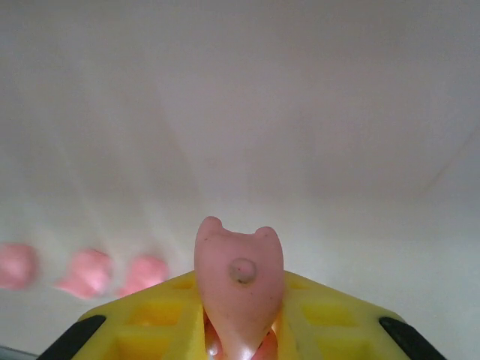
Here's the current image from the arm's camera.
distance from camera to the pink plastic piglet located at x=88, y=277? 10.0 in.
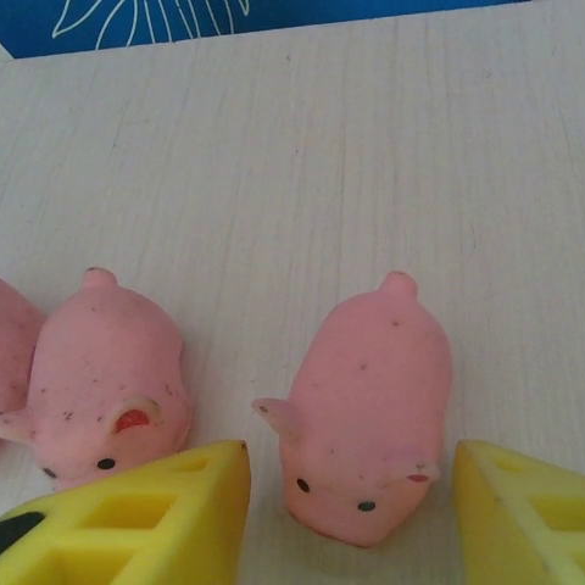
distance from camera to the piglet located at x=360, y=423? 3.1 in.
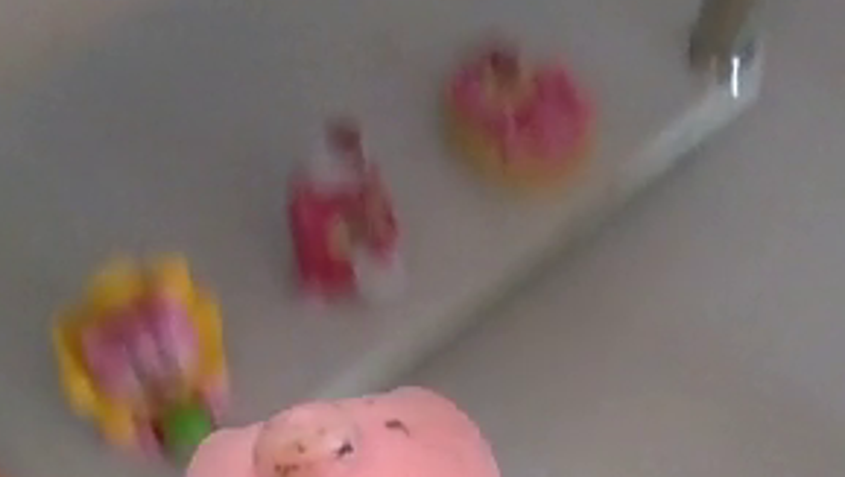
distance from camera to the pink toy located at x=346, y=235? 15.8 in.
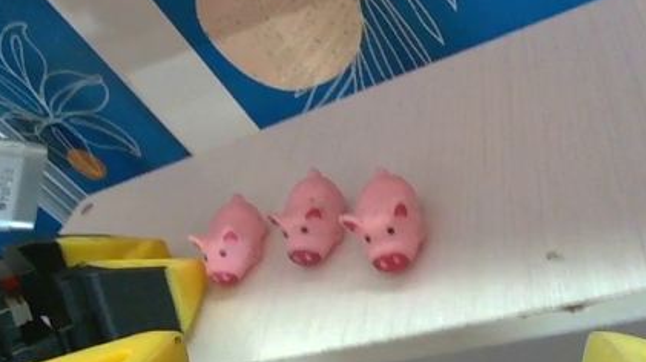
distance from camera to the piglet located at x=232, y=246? 12.3 in.
